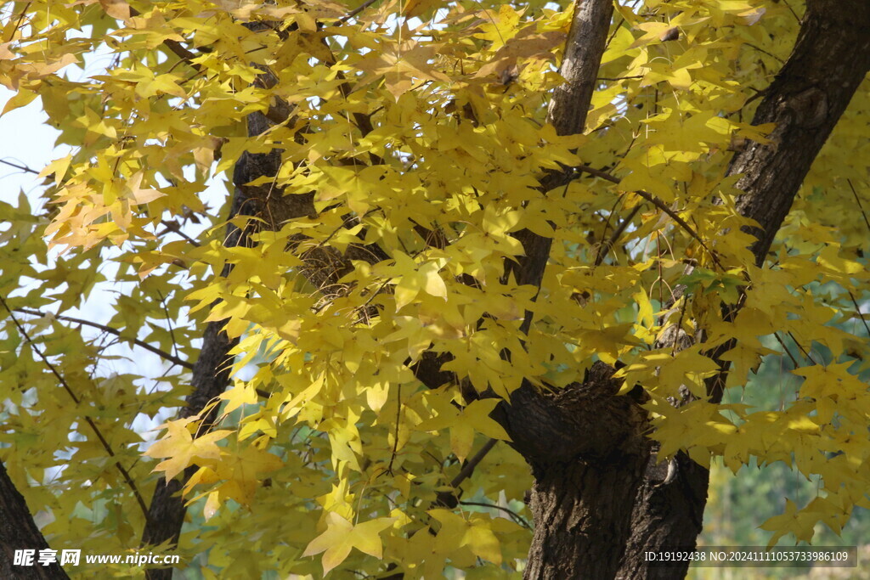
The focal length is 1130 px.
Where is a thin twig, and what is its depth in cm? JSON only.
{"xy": [114, 332], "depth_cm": 159.3}
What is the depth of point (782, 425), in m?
1.163
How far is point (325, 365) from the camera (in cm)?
105.6
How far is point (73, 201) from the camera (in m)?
1.077
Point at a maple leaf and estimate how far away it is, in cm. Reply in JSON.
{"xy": [347, 539], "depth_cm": 103.5}
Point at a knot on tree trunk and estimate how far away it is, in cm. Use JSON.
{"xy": [575, 421], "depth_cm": 132.6}
